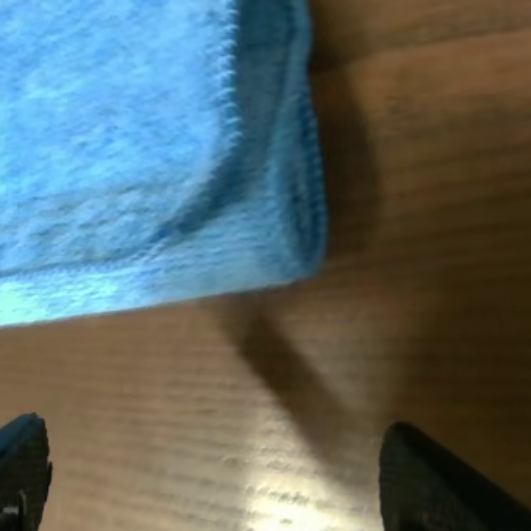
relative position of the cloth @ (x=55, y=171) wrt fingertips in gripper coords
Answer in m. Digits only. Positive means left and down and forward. (+0.042, -0.040, +0.060)
